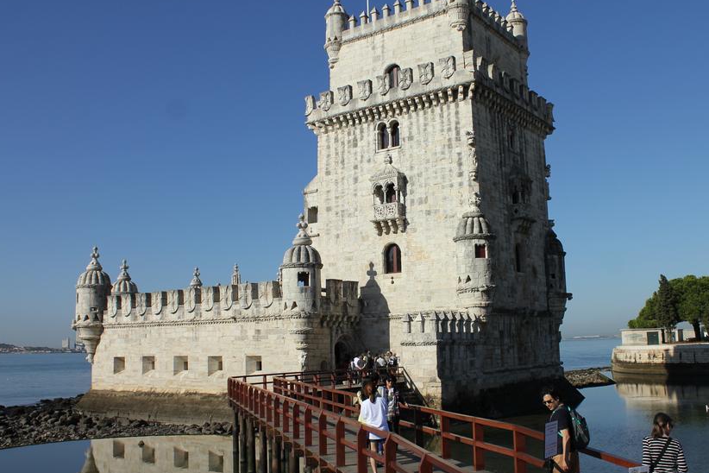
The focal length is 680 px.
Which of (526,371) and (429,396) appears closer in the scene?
(429,396)

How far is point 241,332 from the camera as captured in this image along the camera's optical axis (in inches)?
1272

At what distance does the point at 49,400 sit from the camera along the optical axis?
44335 mm

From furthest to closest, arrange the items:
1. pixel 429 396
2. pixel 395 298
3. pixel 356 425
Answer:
pixel 395 298 > pixel 429 396 > pixel 356 425

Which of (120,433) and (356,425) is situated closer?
(356,425)

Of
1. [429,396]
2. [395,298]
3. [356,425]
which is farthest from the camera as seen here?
[395,298]

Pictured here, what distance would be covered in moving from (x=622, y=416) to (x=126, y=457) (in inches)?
949

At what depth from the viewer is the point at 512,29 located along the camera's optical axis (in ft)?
129

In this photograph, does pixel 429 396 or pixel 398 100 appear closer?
pixel 429 396

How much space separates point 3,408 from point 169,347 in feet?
50.7

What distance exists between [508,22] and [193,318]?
24239mm

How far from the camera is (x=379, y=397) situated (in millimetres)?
14105

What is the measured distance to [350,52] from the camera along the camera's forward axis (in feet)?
119

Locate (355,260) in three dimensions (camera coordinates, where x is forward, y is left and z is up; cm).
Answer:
(3424, -7, -118)

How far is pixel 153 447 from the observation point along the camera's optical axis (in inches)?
1134

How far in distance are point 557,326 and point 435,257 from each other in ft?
35.9

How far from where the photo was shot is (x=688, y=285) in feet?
236

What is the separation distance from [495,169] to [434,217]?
162 inches

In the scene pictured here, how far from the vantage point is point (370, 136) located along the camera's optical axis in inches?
1362

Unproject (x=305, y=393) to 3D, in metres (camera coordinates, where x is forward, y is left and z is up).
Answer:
(23.52, 1.66, -5.35)

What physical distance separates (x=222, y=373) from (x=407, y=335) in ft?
33.1

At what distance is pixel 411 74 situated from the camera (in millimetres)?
33240

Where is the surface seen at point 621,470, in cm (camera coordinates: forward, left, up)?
(2209, -863, -757)
